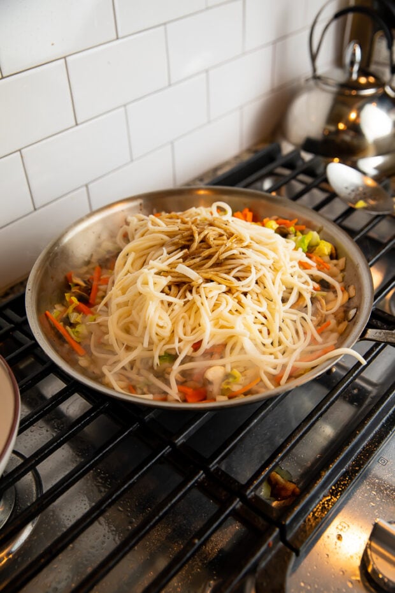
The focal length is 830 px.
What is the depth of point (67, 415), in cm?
69.7
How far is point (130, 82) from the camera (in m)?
0.82
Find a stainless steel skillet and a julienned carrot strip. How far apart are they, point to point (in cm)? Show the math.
Stainless steel skillet: pixel (176, 199), depth ≈ 82.2 cm
Julienned carrot strip: pixel (66, 335), depth ≈ 69.5 cm
Difference across the image ≈ 15.6 cm
Depth difference = 82.2 − 69.5 = 12.7 cm
Total distance = √(difference across the image² + depth difference²) = √(15.6² + 12.7²) = 20.1 cm
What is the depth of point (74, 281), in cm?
74.7
